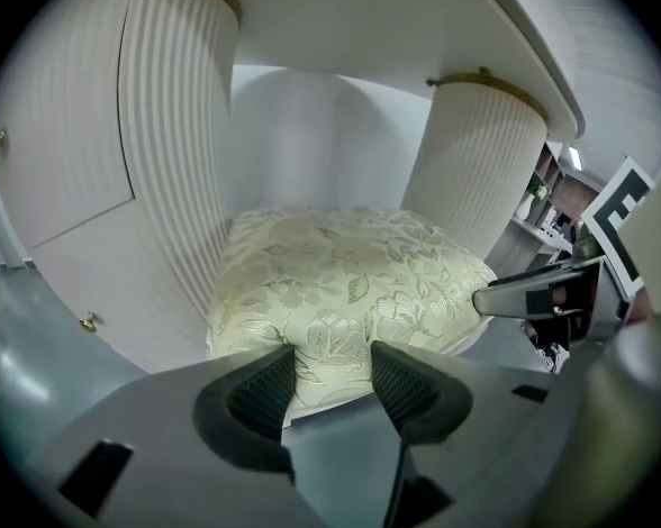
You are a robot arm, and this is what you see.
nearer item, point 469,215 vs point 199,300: point 199,300
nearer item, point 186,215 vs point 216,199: point 186,215
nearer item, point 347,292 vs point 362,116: point 347,292
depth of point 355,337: 10.1 cm
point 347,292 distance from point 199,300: 22.9 cm
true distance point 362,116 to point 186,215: 60.5 cm
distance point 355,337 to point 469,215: 35.0 cm
